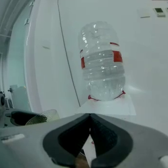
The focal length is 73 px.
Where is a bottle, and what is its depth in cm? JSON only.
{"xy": [101, 61], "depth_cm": 33.9}
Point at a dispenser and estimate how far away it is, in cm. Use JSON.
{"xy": [104, 108], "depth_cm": 34.3}
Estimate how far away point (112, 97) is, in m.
0.378
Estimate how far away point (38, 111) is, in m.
0.586
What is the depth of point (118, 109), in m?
0.309
